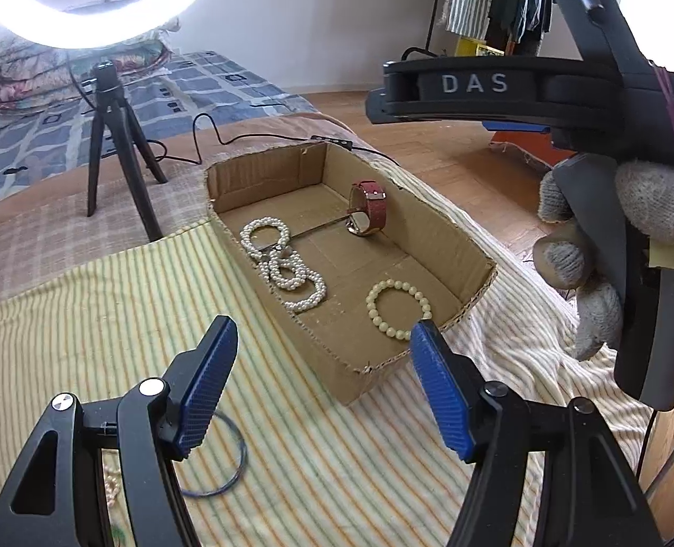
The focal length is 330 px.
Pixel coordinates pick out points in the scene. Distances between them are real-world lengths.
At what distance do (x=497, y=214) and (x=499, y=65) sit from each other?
1.131m

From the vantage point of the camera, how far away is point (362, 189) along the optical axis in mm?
317

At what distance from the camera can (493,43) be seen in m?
1.709

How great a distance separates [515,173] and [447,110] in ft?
5.106

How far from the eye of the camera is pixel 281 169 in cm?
36.4

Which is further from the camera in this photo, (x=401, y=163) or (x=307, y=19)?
(x=307, y=19)

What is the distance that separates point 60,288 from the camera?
241 mm

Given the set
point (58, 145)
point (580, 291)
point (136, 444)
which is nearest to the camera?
point (136, 444)

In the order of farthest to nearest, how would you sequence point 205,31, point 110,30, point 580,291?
point 205,31, point 110,30, point 580,291

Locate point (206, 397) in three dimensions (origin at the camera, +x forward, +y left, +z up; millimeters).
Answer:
(83, 36, -36)

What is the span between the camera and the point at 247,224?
32.3 cm

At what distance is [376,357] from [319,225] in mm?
163

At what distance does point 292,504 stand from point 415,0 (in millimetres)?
2387

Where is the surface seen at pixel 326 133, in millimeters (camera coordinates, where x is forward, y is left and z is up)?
(544, 18, 250)

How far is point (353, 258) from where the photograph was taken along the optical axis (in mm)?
324

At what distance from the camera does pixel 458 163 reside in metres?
1.303

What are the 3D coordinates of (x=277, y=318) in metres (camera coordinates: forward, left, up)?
(0.255, 0.047, -0.036)

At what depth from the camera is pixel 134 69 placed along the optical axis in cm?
74.2

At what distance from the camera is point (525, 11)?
1.287 metres

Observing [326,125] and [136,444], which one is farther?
[326,125]

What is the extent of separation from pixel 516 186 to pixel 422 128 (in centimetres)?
58.8

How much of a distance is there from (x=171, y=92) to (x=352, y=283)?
79.2 cm

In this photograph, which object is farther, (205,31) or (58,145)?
(205,31)
